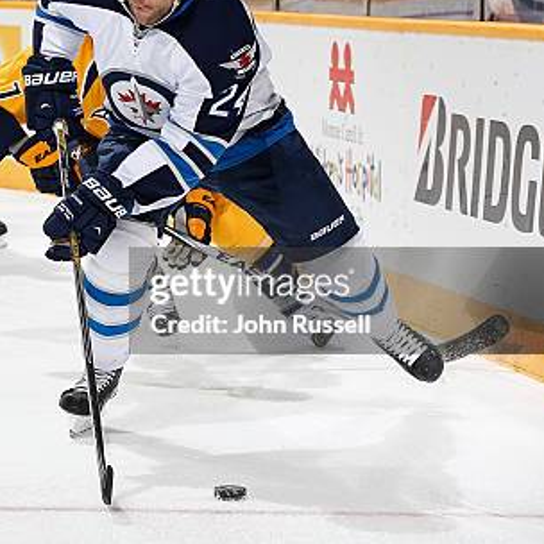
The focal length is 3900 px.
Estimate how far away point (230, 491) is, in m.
6.375
